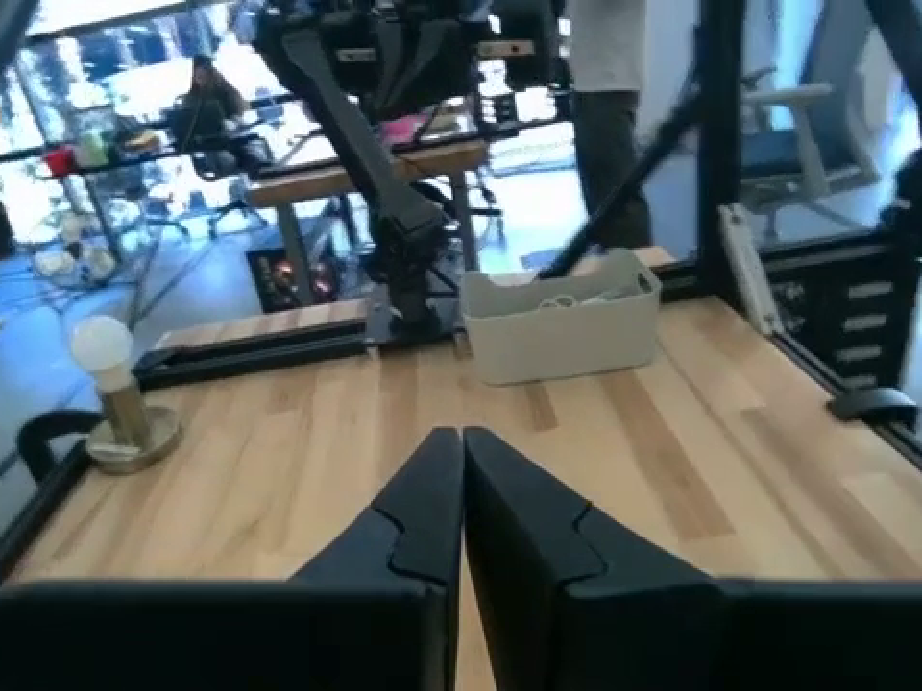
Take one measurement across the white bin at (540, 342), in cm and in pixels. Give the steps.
True size: about 18.4 cm
Edges: (467, 333), (657, 303)
Size in pixels = sqrt((657 - 467)^2 + (333 - 303)^2) = 192 px
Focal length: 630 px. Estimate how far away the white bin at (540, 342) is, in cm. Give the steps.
Distance from the camera = focal length * true size / size in pixels = 630 * 18.4 / 192 = 60.4 cm
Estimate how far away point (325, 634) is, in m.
0.036
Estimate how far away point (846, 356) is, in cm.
75.5
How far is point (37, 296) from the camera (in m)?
4.319
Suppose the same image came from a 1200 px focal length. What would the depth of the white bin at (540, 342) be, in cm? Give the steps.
Distance from the camera = focal length * true size / size in pixels = 1200 * 18.4 / 192 = 115.0 cm
